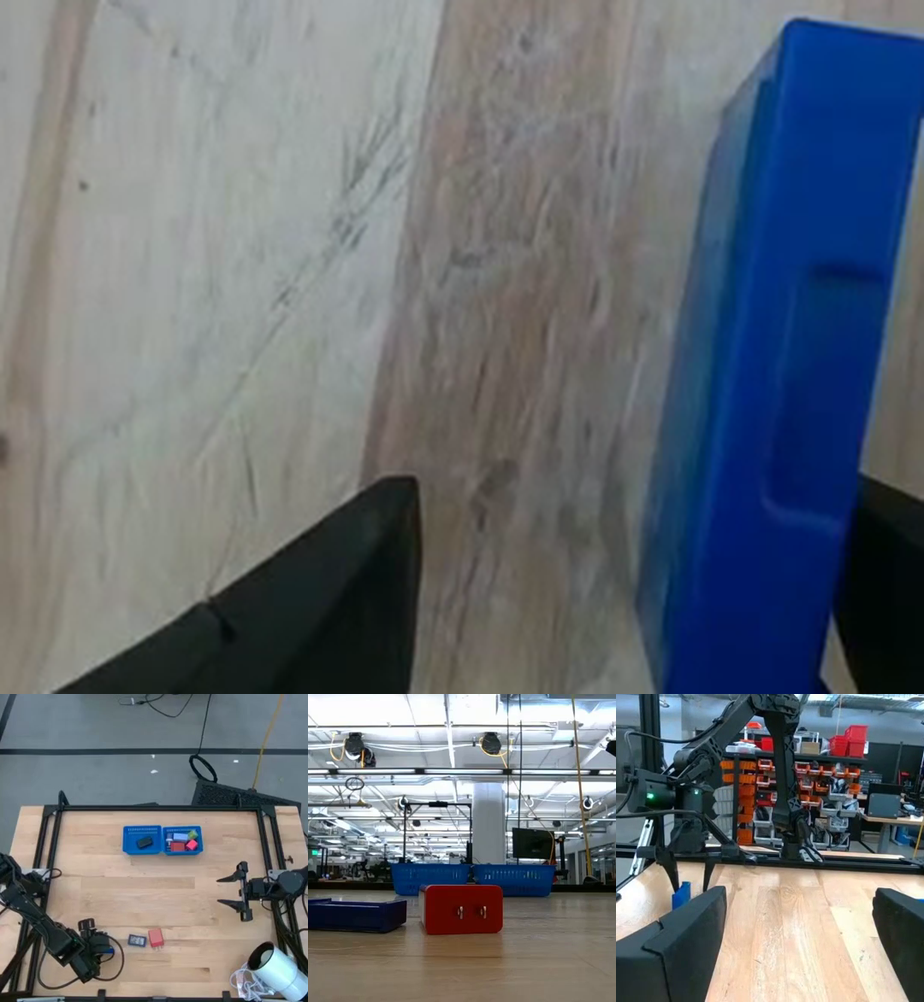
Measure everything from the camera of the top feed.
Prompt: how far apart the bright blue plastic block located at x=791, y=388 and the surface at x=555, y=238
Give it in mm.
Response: 43 millimetres

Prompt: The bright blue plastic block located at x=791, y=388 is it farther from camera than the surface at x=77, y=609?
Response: No

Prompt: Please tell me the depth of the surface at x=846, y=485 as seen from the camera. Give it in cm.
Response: 8.7 centimetres

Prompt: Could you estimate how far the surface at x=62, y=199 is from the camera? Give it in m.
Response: 0.129 metres

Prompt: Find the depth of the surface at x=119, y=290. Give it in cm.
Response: 12.8 centimetres

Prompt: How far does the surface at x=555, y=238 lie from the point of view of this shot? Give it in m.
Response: 0.122 metres

